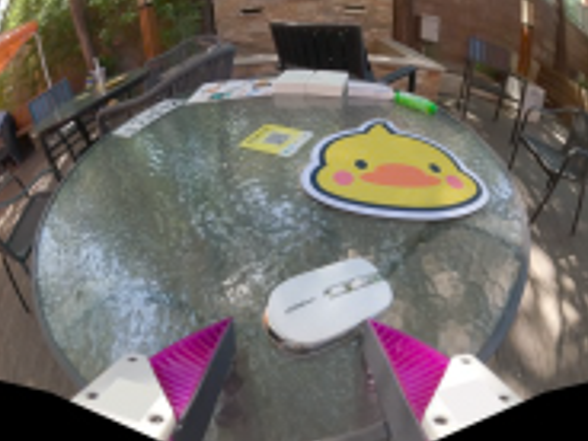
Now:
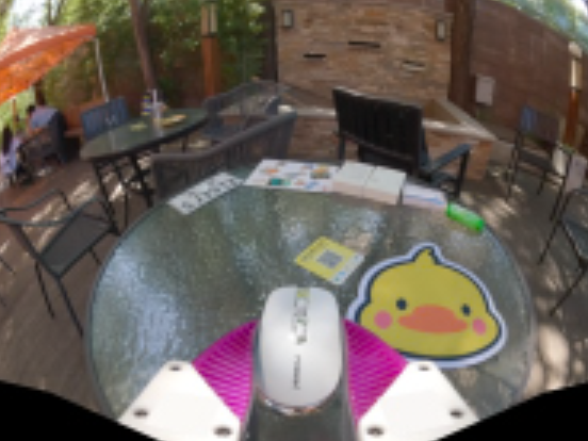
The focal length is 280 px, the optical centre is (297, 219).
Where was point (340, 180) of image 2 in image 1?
[281, 82]
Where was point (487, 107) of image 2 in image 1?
[433, 43]
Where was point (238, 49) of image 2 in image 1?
[175, 14]
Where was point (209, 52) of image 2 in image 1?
[146, 22]
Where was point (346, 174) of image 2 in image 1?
[287, 77]
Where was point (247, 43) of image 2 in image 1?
[184, 7]
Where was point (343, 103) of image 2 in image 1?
[282, 36]
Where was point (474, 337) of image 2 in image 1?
[451, 190]
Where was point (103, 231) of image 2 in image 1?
hidden
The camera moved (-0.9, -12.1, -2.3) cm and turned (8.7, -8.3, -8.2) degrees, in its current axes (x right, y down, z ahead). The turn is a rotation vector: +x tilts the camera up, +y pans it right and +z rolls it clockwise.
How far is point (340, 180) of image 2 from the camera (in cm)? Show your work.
Match in image 1: (281, 82)
Lens distortion: too large to triangulate
Depth by eye ~ 61.4 cm
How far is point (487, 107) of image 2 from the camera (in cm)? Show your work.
Match in image 1: (433, 43)
Lens distortion: too large to triangulate
Depth by eye ~ 337.0 cm
